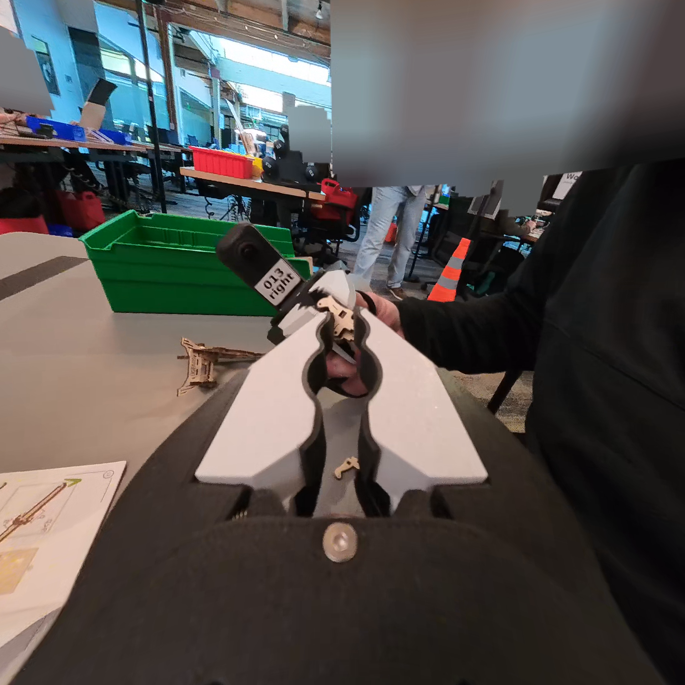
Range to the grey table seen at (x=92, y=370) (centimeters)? Approx. 30.5 cm
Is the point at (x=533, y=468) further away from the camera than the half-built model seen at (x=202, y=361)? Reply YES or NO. NO
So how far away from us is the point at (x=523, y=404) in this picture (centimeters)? Approx. 157.7 cm
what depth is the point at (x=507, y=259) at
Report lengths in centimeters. Approx. 250.5 cm
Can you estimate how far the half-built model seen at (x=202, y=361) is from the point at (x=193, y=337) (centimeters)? Approx. 10.0 cm
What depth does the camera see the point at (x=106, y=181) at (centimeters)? Approx. 354.2 cm
